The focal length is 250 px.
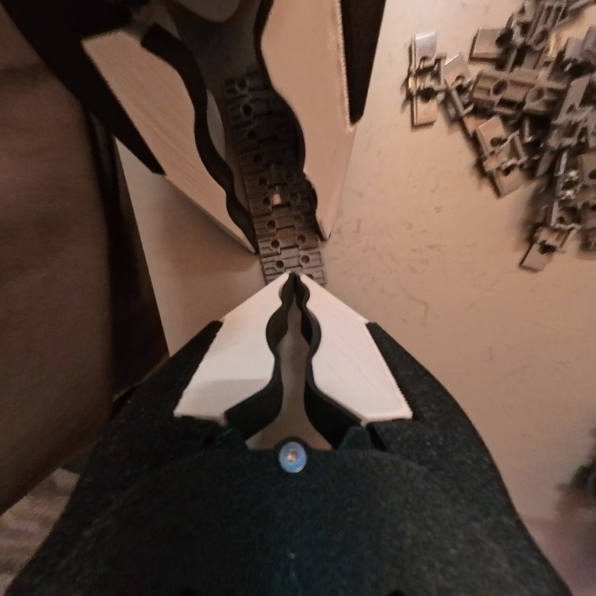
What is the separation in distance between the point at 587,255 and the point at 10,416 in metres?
0.31

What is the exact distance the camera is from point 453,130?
13.3 centimetres

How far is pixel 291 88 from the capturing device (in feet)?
0.27

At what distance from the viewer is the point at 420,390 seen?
0.230ft

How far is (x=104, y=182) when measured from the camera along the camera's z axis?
152mm

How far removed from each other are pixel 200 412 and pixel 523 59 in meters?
0.20

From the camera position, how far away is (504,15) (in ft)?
0.39

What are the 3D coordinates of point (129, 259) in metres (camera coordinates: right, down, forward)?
(-0.114, -0.026, 0.169)

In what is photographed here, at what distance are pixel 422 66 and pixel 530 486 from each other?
0.28 m

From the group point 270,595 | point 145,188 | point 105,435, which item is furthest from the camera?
point 145,188

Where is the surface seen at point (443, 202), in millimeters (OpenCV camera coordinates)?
(83, -54, 142)

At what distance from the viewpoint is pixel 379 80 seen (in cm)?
13.2

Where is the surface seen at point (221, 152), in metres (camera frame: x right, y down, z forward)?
(-0.046, -0.086, 0.148)

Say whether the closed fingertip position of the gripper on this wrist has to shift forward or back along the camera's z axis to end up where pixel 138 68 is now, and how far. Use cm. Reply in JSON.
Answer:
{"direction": "back", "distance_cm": 7.7}

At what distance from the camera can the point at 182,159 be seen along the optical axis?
3.85 inches

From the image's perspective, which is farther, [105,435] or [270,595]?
[105,435]

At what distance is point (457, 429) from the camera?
61 mm

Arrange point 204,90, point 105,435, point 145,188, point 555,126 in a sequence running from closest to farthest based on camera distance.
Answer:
point 105,435
point 204,90
point 555,126
point 145,188

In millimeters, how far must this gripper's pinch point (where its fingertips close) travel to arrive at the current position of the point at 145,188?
112

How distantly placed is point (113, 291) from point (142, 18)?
140mm

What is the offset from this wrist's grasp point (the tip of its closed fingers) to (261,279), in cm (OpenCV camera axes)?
(-2.4, 0.2, 1.3)

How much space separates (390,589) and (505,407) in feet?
0.60

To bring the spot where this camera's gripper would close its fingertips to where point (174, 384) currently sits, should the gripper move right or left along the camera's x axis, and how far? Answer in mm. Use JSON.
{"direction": "left", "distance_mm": 35}

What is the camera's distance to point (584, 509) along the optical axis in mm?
179

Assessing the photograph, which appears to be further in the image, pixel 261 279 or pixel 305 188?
pixel 261 279

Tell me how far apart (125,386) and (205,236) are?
144 mm

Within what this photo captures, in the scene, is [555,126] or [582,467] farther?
[582,467]
